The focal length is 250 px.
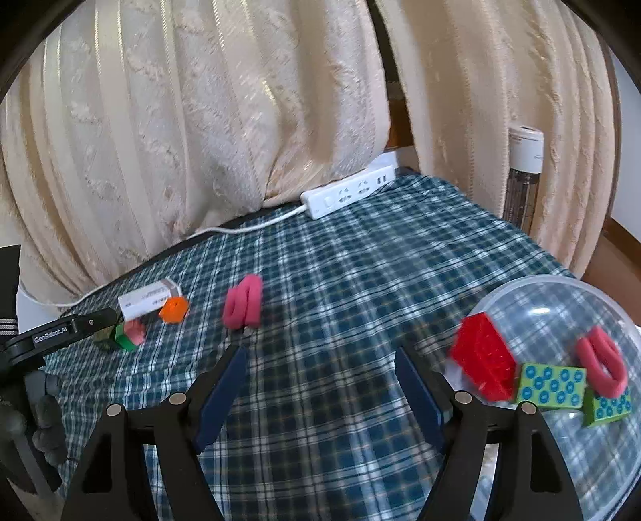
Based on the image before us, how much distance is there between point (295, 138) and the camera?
1.377 ft

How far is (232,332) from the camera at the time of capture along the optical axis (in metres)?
0.255

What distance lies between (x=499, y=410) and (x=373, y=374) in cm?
12.7

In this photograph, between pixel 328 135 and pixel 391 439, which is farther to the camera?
pixel 328 135

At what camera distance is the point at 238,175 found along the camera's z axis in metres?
0.378

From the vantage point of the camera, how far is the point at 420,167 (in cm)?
46.6

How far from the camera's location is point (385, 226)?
33.7cm

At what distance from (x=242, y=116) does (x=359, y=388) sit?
415 mm

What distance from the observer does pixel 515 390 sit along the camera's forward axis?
0.120 metres

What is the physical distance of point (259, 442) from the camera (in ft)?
0.521

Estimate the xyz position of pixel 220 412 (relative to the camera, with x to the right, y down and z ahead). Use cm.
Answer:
(-3.7, 4.8, 7.6)

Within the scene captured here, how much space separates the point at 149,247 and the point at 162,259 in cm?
7.0

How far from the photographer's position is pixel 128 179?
369 millimetres

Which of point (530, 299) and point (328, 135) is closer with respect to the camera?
point (530, 299)

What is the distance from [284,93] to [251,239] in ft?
0.929

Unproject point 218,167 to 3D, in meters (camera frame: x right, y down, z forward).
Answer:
(-0.173, -0.191, 0.356)

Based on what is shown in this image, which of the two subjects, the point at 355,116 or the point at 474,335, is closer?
the point at 474,335
